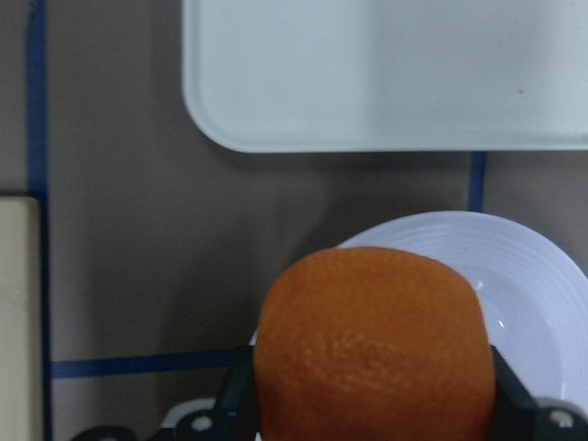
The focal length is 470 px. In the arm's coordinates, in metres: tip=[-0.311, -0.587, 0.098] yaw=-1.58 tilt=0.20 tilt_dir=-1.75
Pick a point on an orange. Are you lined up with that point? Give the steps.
Orange: at (371, 352)
Spot straight below the gripper: (362, 367)
Error right in the picture ~ -0.005 m
Error up in the picture ~ 0.019 m
Picture right, in the arm's axes = (cos(yaw), sin(yaw)) = (cos(-1.58), sin(-1.58)) = (-0.009, -1.000)
Picture up, in the arm's axes = (-sin(yaw), cos(yaw)) = (1.000, -0.009)
Move = error right * picture right + error up * picture up = -0.005 * (-0.009, -1.000) + 0.019 * (1.000, -0.009) = (0.019, 0.005) m
New position = tip + move = (-0.311, -0.587) + (0.019, 0.005) = (-0.292, -0.582) m
Length of the move = sqrt(0.019**2 + 0.005**2) = 0.01965 m
Lined up (within 0.02 m)? 0.01965 < 0.02, so yes
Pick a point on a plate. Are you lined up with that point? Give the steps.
Plate: at (544, 319)
Spot straight below the gripper: (362, 367)
Error right in the picture ~ 0.122 m
Error up in the picture ~ -0.023 m (as if seen from straight overhead; perspective puts the point's pixel above the landing spot)
Picture right, in the arm's axes = (cos(yaw), sin(yaw)) = (cos(-1.58), sin(-1.58)) = (-0.009, -1.000)
Picture up, in the arm's axes = (-sin(yaw), cos(yaw)) = (1.000, -0.009)
Move = error right * picture right + error up * picture up = 0.122 * (-0.009, -1.000) + (-0.023) * (1.000, -0.009) = (-0.024, -0.122) m
New position = tip + move = (-0.311, -0.587) + (-0.024, -0.122) = (-0.335, -0.709) m
Length of the move = sqrt((-0.024)**2 + (-0.122)**2) = 0.124 m
Lined up (within 0.02 m)? 0.124 >= 0.02, so no
